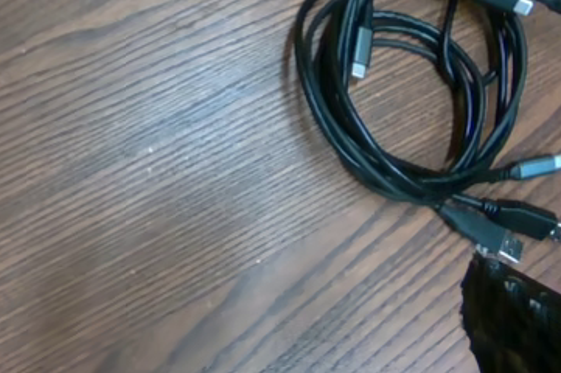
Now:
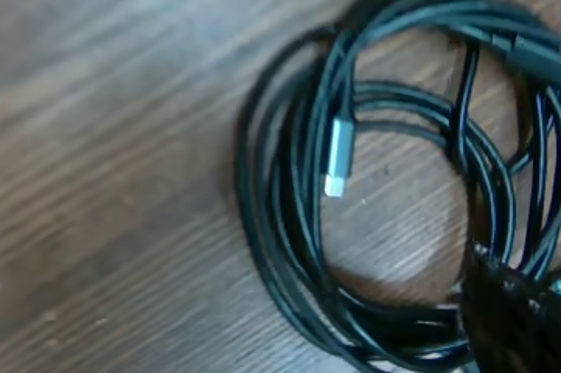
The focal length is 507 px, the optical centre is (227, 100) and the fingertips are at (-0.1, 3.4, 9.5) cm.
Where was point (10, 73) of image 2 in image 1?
out of view
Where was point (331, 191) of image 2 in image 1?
[356, 73]
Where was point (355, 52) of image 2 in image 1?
out of view
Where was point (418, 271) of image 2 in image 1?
[417, 149]
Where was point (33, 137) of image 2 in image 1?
[153, 26]
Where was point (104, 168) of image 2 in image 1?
[200, 52]
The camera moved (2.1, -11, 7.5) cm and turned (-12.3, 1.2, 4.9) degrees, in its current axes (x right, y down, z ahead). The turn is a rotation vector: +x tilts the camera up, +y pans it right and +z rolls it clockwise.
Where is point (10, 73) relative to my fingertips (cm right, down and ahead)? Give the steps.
In image 1: out of view, so can't triangulate
Depth by eye ≈ 19.0 cm
Right of the camera = (x − centre x) × depth ÷ focal length = (10 − 227) × 19.0 ÷ 507 = -8.1 cm
Down from the camera = (y − centre y) × depth ÷ focal length = (73 − 100) × 19.0 ÷ 507 = -1.0 cm
From the fingertips = (right, down, depth) − fingertips = (-8.1, -1.0, 19.0) − (-0.1, 3.4, 9.5) = (-8.0, -4.4, 9.5) cm
Between the fingers? no
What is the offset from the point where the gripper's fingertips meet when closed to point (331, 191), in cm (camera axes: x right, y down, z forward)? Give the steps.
In image 1: (356, 73)
Lens distortion: small
With the camera's turn undone = (356, 73) rotated by (12.3, -1.2, -4.9) degrees = (342, -50)
Parallax in y = -50 − 191 = -241 px
Pixels from centre = -50 − 100 = -150 px
Depth = (focal length × move down − pixels from centre × move ahead) ÷ parallax = (507 × (-11) − (-150) × 7.5) ÷ (-241) = (-5577 − (-1125)) ÷ (-241) = -4452 ÷ (-241) = 18.5 cm
Right of the camera = (x − centre x) × depth ÷ focal length = (331 − 227) × 18.5 ÷ 507 = 3.8 cm
Down from the camera = (y − centre y) × depth ÷ focal length = (191 − 100) × 18.5 ÷ 507 = 3.3 cm
From the fingertips = (right, down, depth) − fingertips = (3.8, 3.3, 18.5) − (-0.1, 3.4, 9.5) = (3.9, -0.1, 9.0) cm
Between the fingers? no
